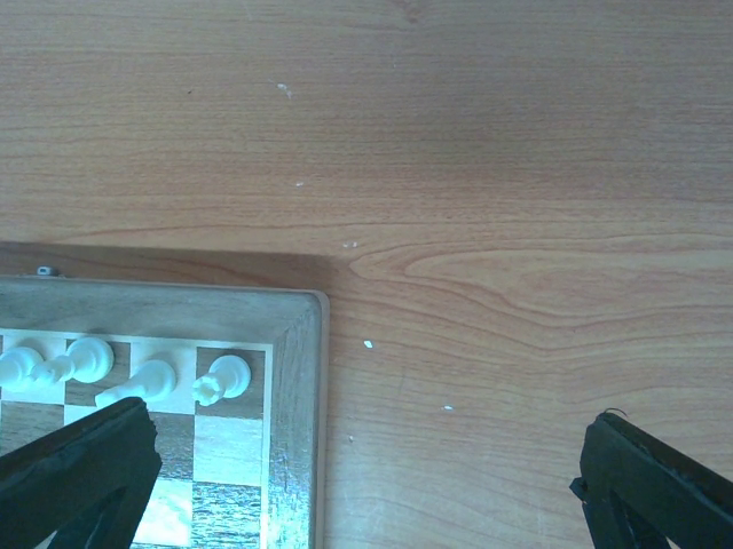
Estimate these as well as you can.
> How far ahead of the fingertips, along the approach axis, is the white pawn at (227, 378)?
2.9 inches
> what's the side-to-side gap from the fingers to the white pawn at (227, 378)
2.3 inches left
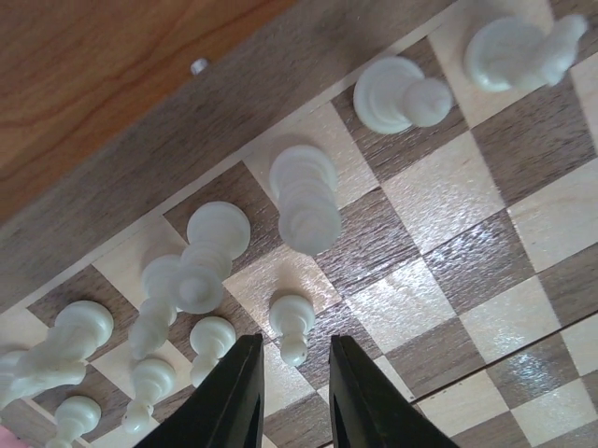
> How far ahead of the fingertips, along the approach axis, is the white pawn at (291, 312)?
1.2 inches
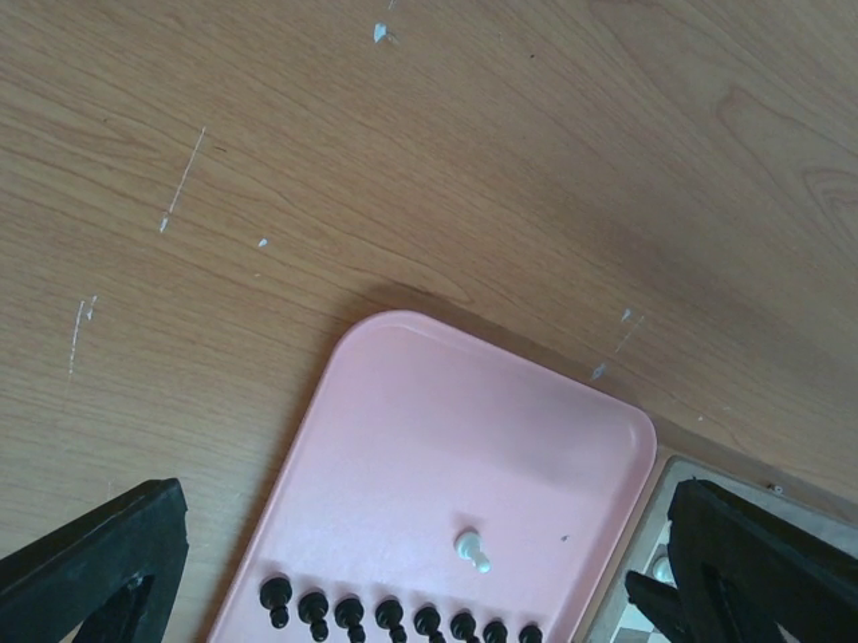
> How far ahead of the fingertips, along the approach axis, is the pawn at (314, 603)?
4.3 inches
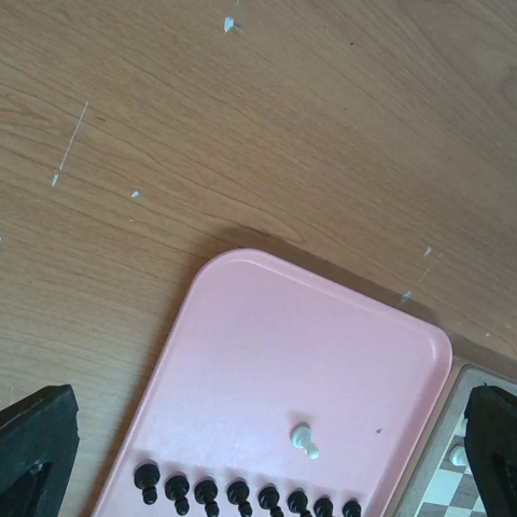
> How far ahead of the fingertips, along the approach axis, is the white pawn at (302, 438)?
5.6 inches
